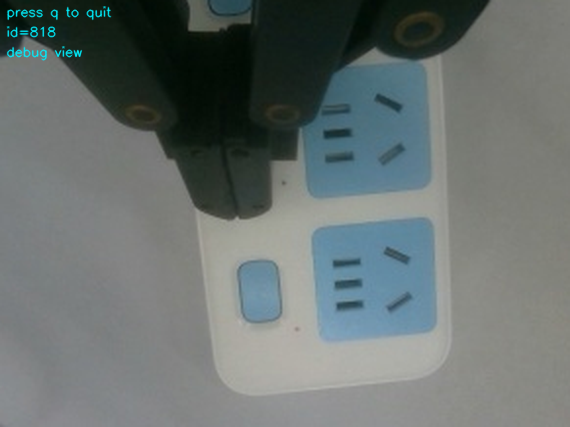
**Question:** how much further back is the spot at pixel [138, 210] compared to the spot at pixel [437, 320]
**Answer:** 0.021 m

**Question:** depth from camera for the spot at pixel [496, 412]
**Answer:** 0.160 m

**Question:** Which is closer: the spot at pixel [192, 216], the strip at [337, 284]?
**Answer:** the strip at [337, 284]

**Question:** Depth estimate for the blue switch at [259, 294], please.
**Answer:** 0.120 m

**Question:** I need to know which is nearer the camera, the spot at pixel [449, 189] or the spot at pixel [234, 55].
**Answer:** the spot at pixel [234, 55]

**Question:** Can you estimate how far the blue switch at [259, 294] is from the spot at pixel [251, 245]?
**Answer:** 0.014 m

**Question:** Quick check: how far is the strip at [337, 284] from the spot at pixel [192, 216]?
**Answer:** 0.056 m

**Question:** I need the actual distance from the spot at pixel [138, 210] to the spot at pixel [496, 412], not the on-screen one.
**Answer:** 0.150 m

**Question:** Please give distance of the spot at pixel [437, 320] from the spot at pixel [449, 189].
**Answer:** 0.048 m

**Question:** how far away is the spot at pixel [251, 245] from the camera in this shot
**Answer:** 0.118 m

